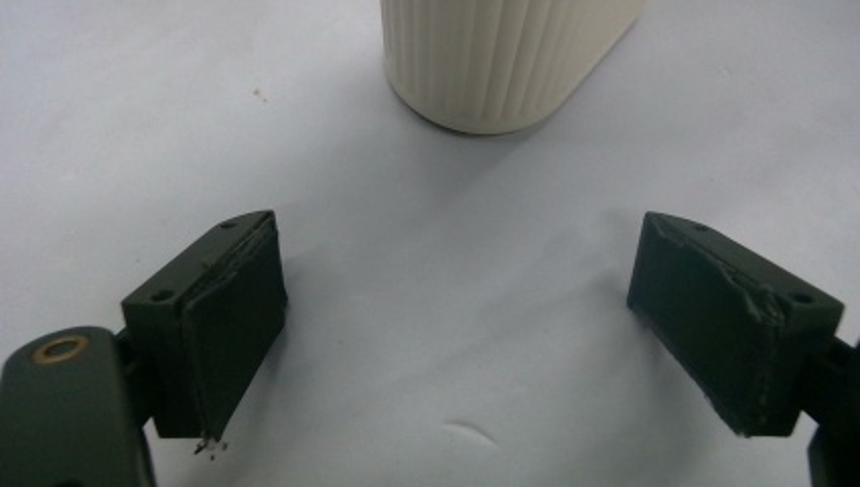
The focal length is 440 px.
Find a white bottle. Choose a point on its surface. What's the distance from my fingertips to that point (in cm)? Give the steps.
Where the fingertips would meet: at (469, 251), depth ≈ 11.2 cm
White bottle: at (491, 59), depth ≈ 9.8 cm
Forward = object depth - fingertip depth = 9.8 - 11.2 = -1.4 cm
Right of the fingertips ≈ 0.4 cm
Down from the fingertips ≈ -4.3 cm
Straight-line distance = √(forward² + right² + down²) = √((-1.4)² + 0.4² + (-4.3)²) = 4.5 cm
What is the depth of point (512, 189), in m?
0.116
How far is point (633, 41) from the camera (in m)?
0.139
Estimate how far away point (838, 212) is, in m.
0.115
